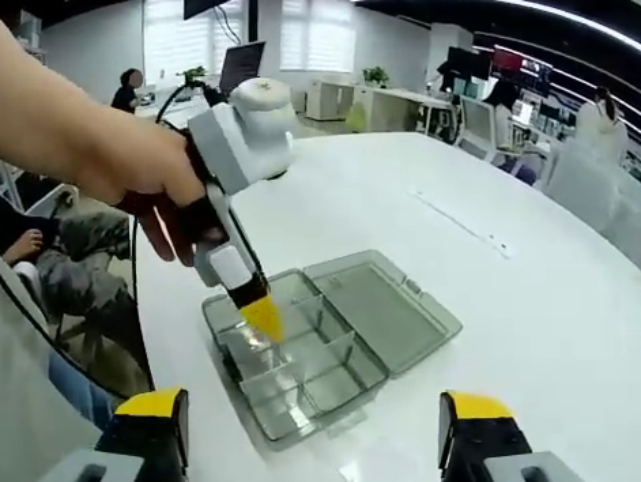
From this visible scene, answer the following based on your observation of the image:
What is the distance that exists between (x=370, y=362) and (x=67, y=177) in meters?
0.282

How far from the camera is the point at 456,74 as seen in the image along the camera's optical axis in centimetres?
320.0

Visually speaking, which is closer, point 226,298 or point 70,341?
point 226,298

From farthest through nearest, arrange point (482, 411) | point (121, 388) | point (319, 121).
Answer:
1. point (319, 121)
2. point (121, 388)
3. point (482, 411)

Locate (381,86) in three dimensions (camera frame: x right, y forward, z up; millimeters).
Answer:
(961, 3893, 2385)

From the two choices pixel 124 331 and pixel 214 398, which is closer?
pixel 214 398

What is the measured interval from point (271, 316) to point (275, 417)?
0.313ft

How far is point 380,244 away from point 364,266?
0.094 m

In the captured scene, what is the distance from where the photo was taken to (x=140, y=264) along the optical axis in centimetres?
37.5

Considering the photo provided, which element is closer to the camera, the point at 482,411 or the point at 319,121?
the point at 482,411

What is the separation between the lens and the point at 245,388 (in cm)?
20.3

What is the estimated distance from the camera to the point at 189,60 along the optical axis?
3.092 metres

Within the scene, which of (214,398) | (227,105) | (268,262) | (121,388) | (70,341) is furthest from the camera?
(70,341)

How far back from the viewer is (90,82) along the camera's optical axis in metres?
2.441

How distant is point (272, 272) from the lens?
382 mm

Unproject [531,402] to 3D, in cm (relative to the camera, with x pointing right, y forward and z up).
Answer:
(25.0, 22.5, -17.7)

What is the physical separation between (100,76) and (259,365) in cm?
428.8

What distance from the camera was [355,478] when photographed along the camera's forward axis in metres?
0.176

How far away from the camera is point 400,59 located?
4.659m

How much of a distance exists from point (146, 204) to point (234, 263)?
8.7cm

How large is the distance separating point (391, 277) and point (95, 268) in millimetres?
715

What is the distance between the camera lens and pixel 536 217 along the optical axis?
2.082 feet

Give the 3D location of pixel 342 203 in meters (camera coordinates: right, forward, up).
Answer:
(0.043, 0.562, 0.074)
